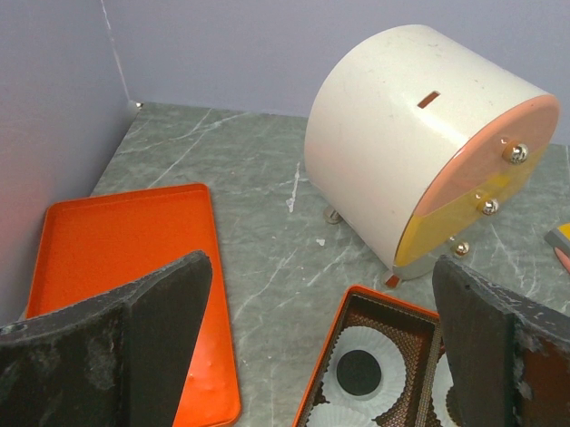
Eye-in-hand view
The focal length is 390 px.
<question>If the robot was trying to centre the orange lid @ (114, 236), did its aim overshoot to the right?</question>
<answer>Yes</answer>
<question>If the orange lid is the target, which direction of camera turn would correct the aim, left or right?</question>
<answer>Left</answer>
